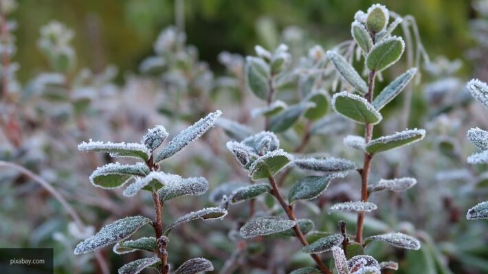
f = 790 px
What gripper opening do I need for the plant stem located at (366, 161) (millimetres)? No need to be exact.
2
What depth does the camera see the plant stem located at (366, 161) at (millimetres)? No need to be exact.
273
